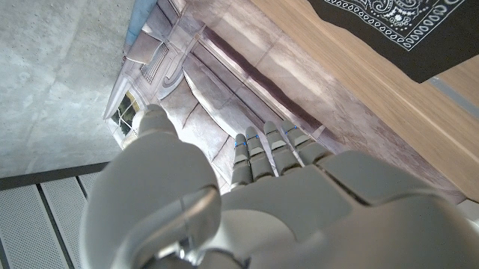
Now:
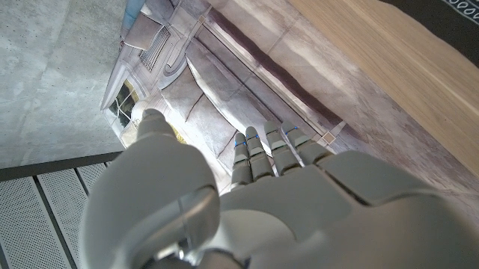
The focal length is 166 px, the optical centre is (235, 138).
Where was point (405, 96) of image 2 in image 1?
[372, 102]
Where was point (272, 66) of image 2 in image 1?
[260, 78]
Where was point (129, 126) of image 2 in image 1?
[130, 134]
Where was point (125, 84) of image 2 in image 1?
[126, 95]
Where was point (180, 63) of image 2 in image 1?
[178, 75]
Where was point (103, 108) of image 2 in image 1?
[106, 118]
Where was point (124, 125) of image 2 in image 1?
[125, 133]
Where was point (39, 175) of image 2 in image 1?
[42, 184]
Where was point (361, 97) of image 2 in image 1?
[337, 103]
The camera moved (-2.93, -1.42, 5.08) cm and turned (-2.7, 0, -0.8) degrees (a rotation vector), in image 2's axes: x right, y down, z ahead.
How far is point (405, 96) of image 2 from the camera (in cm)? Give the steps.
Match in image 1: (372, 102)
Lens distortion: small
Corrected for the turn = (372, 102) rotated by (2.7, 0, 0.8) degrees = (374, 96)
Disparity in x = 374 - 405 = -31 px
Pixels from centre = 374 - 235 = 139 px
Depth = (focal length * move right - pixels from centre * move ahead) / disparity = (166 * (-2.93) - 139 * 5.08) / (-31) = (-486.38 - 706.12) / (-31) = -1192.5 / (-31) = 38.5 cm
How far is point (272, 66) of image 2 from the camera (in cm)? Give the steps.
Match in image 1: (260, 78)
Lens distortion: small, but non-square pixels can throw off triangulation
Depth by eye: about 54.6 cm
